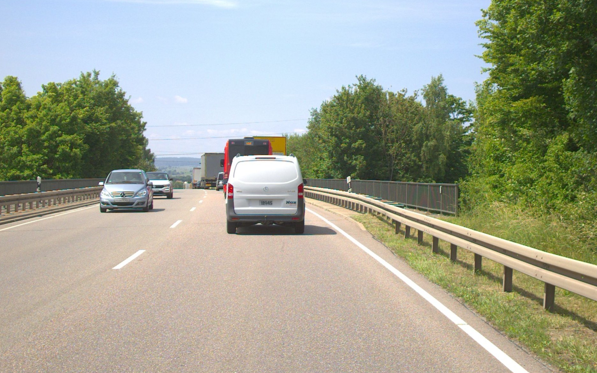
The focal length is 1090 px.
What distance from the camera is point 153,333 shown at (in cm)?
1006

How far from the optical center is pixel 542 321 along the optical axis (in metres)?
10.6

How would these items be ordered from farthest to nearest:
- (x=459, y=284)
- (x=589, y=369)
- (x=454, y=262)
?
(x=454, y=262)
(x=459, y=284)
(x=589, y=369)

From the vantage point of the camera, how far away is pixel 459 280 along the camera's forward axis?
47.6ft

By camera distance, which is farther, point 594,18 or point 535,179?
point 535,179

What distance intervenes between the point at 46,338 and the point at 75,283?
15.9 feet

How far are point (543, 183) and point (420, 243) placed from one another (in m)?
6.67

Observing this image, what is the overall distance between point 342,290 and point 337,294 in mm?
544

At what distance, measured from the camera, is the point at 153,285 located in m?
14.4

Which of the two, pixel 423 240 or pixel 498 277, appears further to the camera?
pixel 423 240

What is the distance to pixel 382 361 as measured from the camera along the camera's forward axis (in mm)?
8686

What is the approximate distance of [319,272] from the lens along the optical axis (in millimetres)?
16308

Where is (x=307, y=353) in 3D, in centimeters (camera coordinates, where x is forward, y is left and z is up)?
(915, -8, -139)

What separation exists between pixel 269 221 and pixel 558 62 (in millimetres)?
7862

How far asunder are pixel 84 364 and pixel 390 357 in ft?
7.97

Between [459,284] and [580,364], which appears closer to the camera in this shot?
[580,364]

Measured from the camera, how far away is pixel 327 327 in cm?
1055

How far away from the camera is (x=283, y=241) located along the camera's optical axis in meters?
23.2

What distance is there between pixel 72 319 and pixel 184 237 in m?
13.4

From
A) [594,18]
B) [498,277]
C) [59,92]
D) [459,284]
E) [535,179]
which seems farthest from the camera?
[59,92]

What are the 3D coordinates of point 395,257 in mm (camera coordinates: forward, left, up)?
(19128, -1704, -1231)

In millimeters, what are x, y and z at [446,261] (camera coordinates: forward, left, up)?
(17754, -2418, -1220)

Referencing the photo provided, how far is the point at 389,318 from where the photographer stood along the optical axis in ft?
37.0
